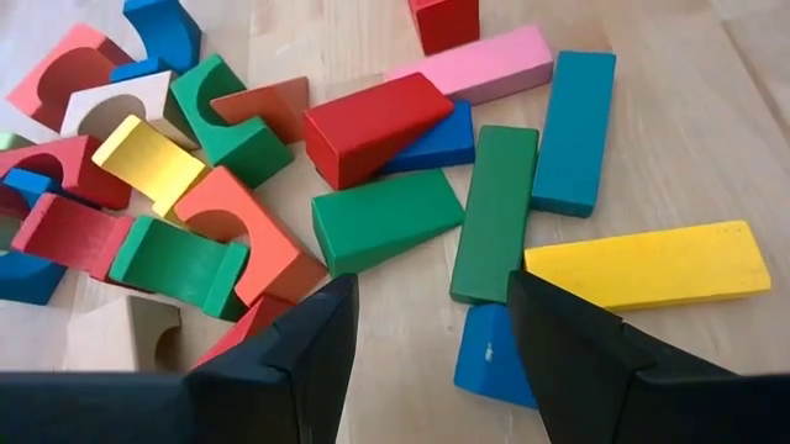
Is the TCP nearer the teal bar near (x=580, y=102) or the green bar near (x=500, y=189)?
The green bar.
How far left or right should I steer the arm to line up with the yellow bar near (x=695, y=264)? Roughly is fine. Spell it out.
Right: four inches.
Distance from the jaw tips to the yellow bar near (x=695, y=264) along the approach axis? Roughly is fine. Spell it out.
One inch.
